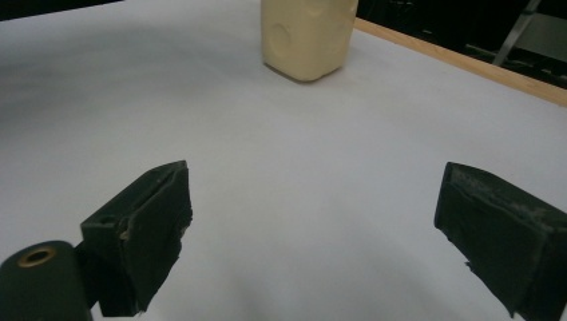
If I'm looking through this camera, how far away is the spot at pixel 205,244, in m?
0.182 meters

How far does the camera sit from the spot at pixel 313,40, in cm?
28.3 centimeters

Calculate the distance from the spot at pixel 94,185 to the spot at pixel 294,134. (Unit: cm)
16.2 centimeters

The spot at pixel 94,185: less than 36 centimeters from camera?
yes

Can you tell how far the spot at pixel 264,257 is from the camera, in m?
0.178 meters

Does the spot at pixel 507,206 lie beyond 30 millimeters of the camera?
yes

